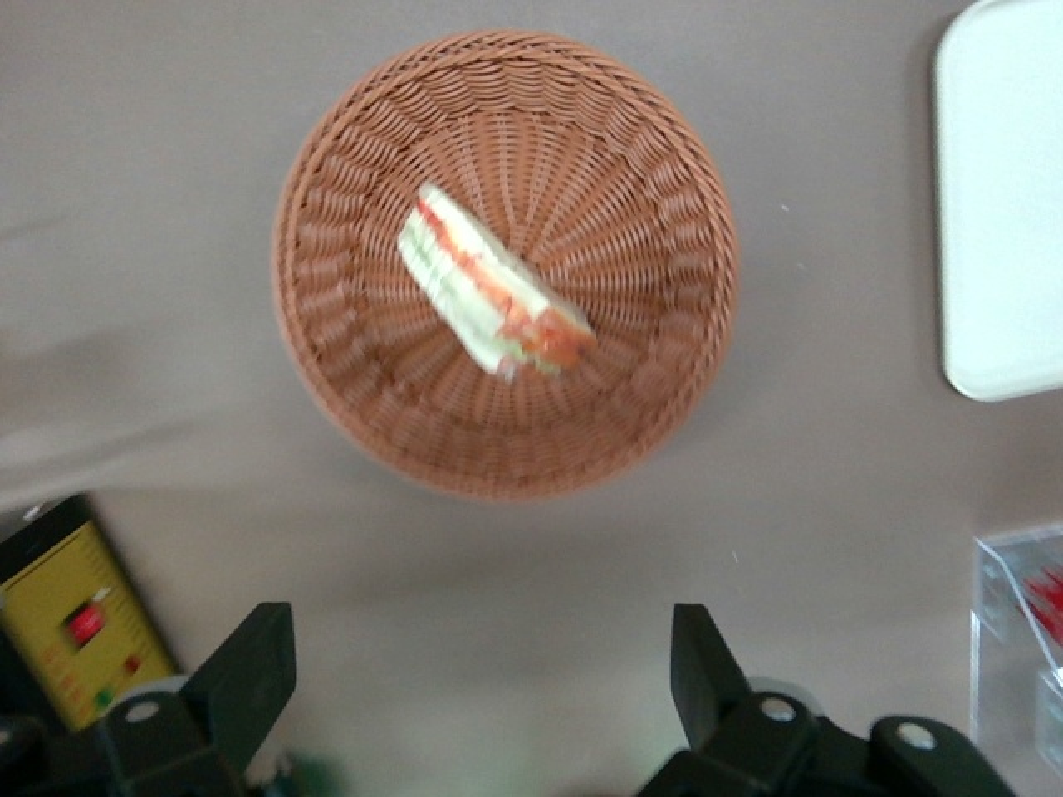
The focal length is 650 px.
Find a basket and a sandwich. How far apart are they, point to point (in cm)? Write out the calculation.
Basket: pixel (351, 374), depth ≈ 44.5 cm
Sandwich: pixel (494, 303), depth ≈ 34.9 cm
Difference in the image plane ≈ 11.0 cm
Depth difference = 44.5 − 34.9 = 9.6 cm
Straight-line distance = √(difference in the image plane² + depth difference²) = √(11.0² + 9.6²) = 14.6 cm
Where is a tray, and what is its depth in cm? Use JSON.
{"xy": [1005, 200], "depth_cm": 43.4}
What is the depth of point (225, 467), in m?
0.50
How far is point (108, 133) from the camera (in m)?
0.43
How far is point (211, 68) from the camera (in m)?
0.41
